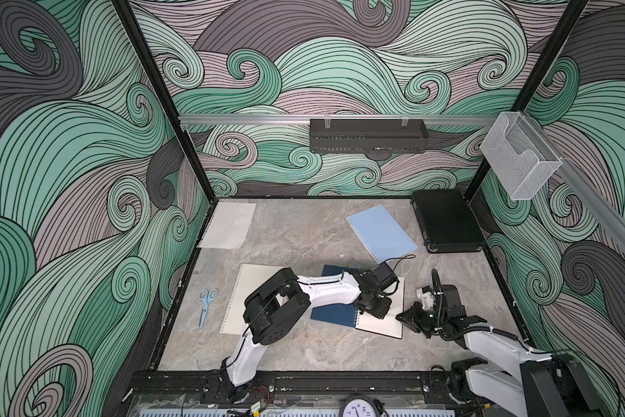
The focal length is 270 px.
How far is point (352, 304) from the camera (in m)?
0.654
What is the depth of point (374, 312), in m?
0.794
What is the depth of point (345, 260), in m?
1.025
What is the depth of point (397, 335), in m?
0.842
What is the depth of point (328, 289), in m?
0.571
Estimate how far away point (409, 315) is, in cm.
78.6
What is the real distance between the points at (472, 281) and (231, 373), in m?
0.829
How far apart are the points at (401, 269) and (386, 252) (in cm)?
8.5
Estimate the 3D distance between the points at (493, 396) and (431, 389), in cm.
21.3
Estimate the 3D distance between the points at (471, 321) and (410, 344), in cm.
25.1
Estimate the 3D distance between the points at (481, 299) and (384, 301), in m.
0.380
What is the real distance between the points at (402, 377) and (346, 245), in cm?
47.9
